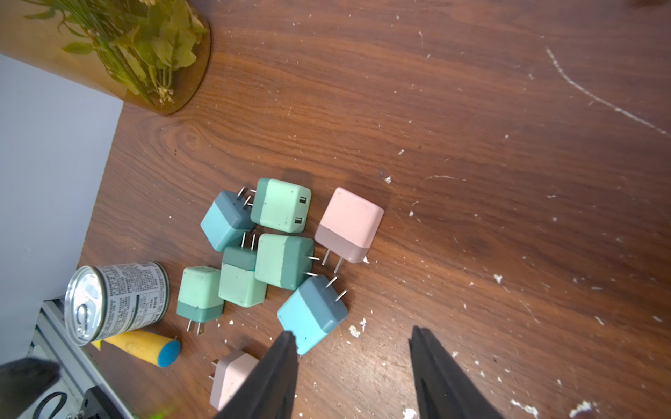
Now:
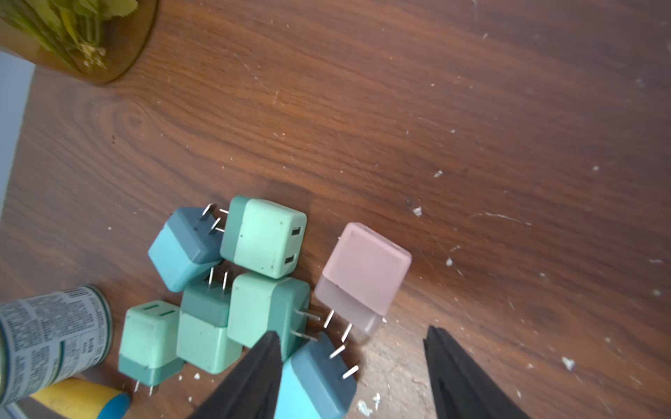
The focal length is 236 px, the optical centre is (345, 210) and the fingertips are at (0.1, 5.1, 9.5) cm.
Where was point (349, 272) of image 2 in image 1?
[338, 220]
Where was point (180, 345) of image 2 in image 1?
[221, 288]
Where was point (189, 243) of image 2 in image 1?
[229, 213]
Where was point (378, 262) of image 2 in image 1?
[356, 211]
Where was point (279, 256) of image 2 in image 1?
[290, 216]
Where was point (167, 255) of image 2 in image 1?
[213, 224]
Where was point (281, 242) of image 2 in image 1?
[292, 205]
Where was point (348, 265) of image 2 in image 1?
[337, 215]
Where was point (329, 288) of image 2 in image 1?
[324, 232]
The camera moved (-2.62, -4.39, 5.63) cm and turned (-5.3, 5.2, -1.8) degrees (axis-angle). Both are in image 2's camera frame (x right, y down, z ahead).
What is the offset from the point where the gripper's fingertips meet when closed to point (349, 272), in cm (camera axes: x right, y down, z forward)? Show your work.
Same point in image 1: (338, 220)
Lens distortion: small
Without the rotation = (338, 220) rotated by (5.3, -5.2, 1.8) degrees = (316, 198)
Shift in y = 198 - 272 = -74 px
Pixels from centre = 198 - 210 = -12 px
Depth = (focal length × move down - pixels from centre × move ahead) / shift = (236 × (-4.39) - (-12) × 5.63) / (-74) = (-1036.04 - (-67.56)) / (-74) = -968.48 / (-74) = 13.1 cm
Right of the camera ≈ 0.2 cm
Down from the camera ≈ 3.2 cm
Offset = (right, down, depth) - fingertips = (0.2, 3.2, 13.1) - (0.1, 5.1, 9.5) = (0.1, -1.9, 3.6) cm
Between the fingers? no
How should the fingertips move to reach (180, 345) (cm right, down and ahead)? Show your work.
Same point in image 1: (221, 288)
Lens distortion: small
Without the rotation = (221, 288) rotated by (5.3, -5.2, 1.8) degrees = (194, 264)
Shift in y = 264 - 345 = -81 px
Pixels from centre = 264 - 210 = 54 px
Depth = (focal length × move down - pixels from centre × move ahead) / shift = (236 × (-4.39) - 54 × 5.63) / (-81) = (-1036.04 - 304.02) / (-81) = -1340.06 / (-81) = 16.5 cm
Right of the camera ≈ -11.6 cm
Down from the camera ≈ 8.8 cm
Offset = (right, down, depth) - fingertips = (-11.6, 8.8, 16.5) - (0.1, 5.1, 9.5) = (-11.7, 3.7, 7.0) cm
Between the fingers? no
